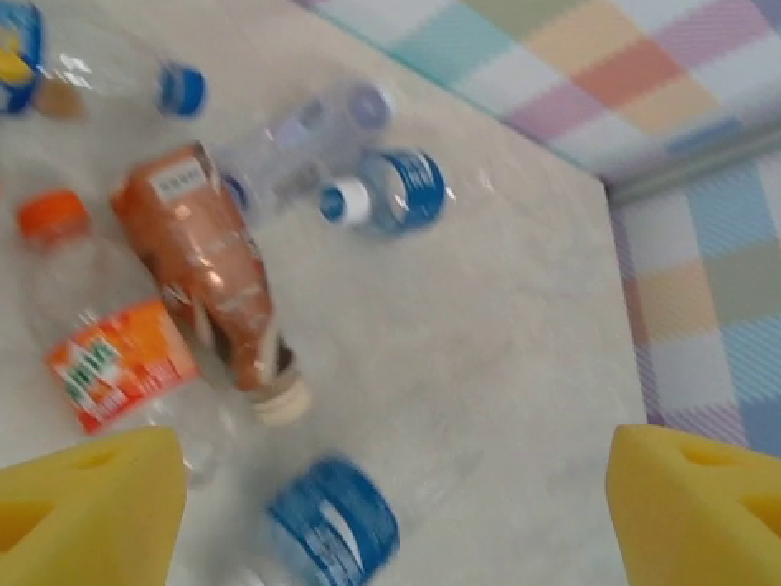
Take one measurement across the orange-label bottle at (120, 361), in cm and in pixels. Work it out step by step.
Real span ≈ 4.0 cm
Opposite edges: (98, 320), (142, 400)
Apparent span = sqrt((142 - 98)^2 + (400 - 320)^2) = 91 px
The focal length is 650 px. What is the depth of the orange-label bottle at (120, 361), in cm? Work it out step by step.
Depth = focal length * real span / apparent span = 650 * 4.0 / 91 = 28.6 cm
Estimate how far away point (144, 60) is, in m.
0.352
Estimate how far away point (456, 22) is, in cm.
58.8
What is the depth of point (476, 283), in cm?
57.8
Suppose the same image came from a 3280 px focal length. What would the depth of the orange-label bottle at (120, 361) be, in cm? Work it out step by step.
Depth = focal length * real span / apparent span = 3280 * 4.0 / 91 = 144.2 cm
